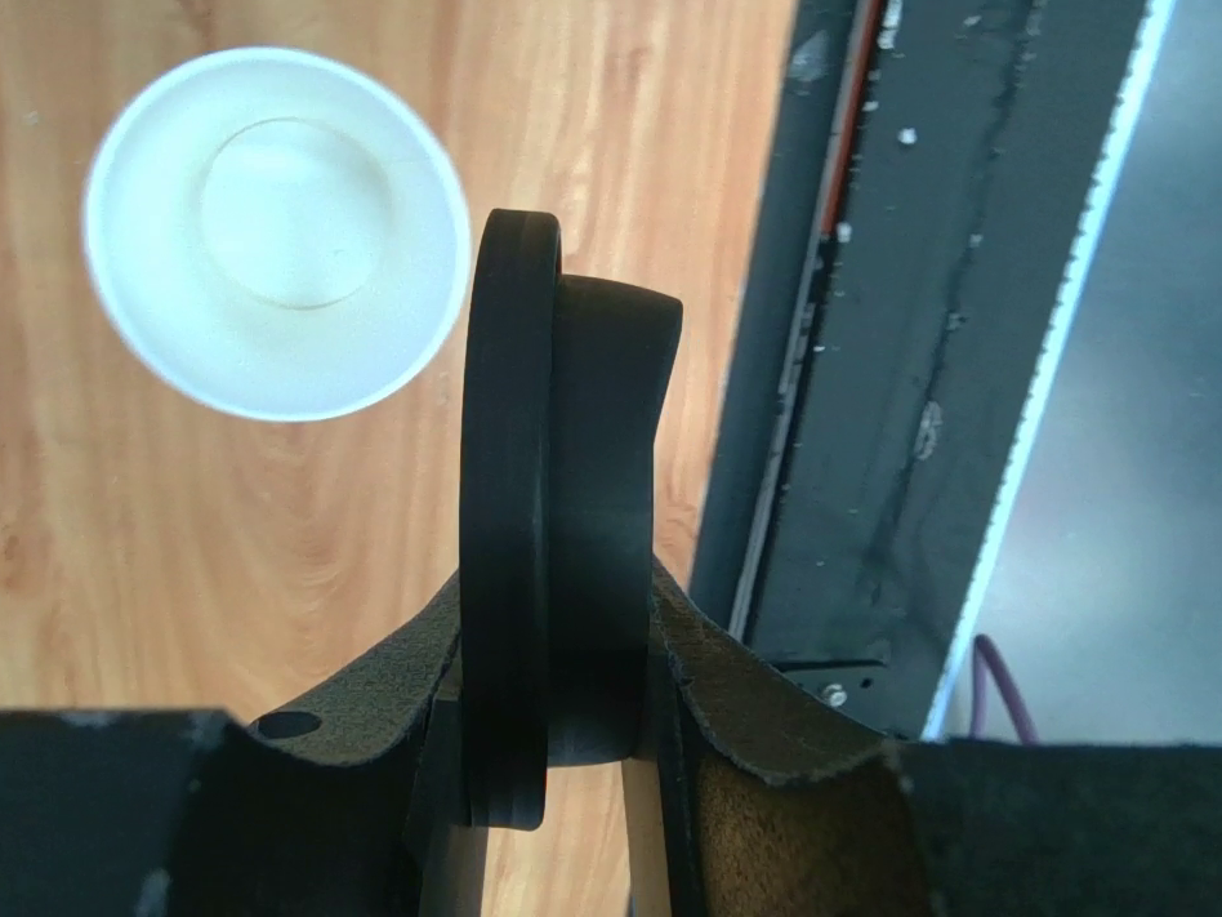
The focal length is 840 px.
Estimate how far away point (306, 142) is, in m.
0.271
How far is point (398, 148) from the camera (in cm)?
21.4
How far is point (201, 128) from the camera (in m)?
0.198
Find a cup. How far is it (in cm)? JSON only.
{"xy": [275, 203], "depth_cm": 27.6}
